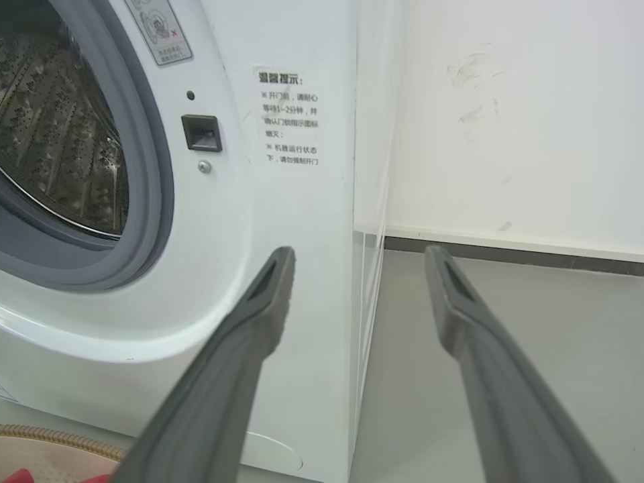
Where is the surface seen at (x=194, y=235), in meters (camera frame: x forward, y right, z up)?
(0.270, -0.099, 0.005)

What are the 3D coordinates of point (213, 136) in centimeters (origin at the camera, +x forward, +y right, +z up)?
(21.5, -6.8, 6.7)

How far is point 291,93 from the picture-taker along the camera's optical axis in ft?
0.55

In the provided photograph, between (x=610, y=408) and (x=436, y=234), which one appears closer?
(x=610, y=408)

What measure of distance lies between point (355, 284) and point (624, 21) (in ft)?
2.43

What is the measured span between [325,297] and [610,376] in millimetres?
660

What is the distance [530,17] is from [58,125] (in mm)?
869

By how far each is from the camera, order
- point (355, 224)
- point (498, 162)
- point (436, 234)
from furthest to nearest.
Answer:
point (436, 234)
point (498, 162)
point (355, 224)

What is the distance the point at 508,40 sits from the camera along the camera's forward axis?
23.60 inches

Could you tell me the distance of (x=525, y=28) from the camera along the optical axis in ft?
1.91

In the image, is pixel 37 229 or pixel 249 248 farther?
pixel 37 229

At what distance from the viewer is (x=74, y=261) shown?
0.36 meters

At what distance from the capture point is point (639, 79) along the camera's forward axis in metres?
0.57

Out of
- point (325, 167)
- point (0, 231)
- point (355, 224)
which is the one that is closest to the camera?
point (325, 167)

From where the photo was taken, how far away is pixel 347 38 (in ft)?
0.49

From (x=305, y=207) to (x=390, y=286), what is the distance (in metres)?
0.64

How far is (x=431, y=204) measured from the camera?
0.83 meters

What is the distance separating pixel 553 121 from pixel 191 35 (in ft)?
2.44

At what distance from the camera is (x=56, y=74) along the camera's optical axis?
23.26 inches

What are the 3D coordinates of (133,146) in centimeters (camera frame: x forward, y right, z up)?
(23.2, -12.6, 6.4)

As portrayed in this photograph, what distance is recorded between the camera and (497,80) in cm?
64.2

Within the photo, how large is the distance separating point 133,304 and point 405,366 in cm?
47.4
